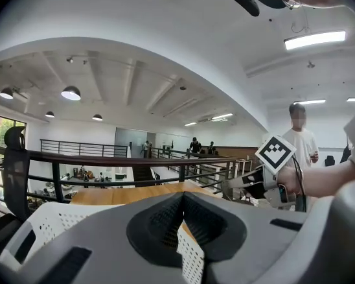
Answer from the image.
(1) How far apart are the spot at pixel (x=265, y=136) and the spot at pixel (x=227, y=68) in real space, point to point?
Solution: approx. 3.86 metres
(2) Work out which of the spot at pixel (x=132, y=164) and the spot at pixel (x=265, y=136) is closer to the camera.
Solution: the spot at pixel (x=132, y=164)
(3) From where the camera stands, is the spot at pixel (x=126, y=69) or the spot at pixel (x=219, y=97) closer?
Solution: the spot at pixel (x=219, y=97)
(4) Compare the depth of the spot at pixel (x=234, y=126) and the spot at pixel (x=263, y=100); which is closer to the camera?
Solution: the spot at pixel (x=263, y=100)
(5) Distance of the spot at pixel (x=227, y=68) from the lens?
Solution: approx. 1.74 metres
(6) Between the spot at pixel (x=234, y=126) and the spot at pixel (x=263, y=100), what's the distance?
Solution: approx. 2.06 metres
